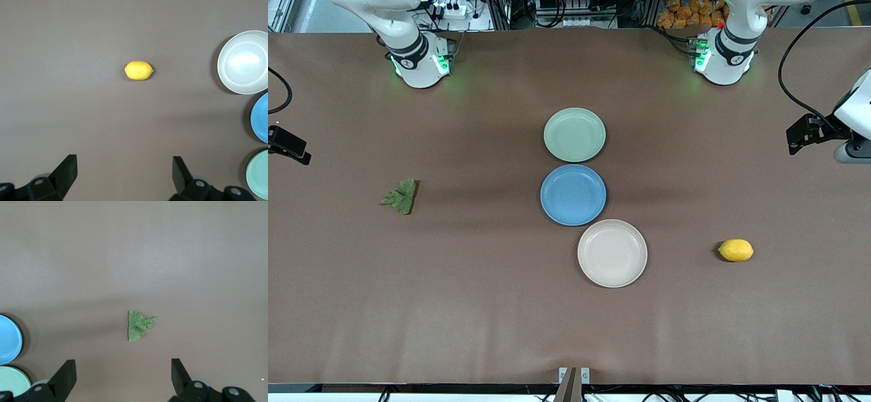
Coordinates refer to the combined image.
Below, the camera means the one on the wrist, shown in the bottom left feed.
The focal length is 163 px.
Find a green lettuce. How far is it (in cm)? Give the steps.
Location: (138, 325)
Endpoints: (128, 325), (150, 325)
Apparent span = 150 - 128 = 22 px
Physical span ≈ 8.5 cm
Distance = focal length · physical span / apparent span = 163 · 8.5 / 22 = 63.0 cm
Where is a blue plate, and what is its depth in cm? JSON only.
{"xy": [7, 339], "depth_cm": 60.6}
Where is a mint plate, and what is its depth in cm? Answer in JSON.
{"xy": [11, 381], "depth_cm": 63.4}
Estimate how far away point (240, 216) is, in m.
0.554
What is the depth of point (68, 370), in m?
0.134
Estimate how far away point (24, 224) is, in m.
0.561
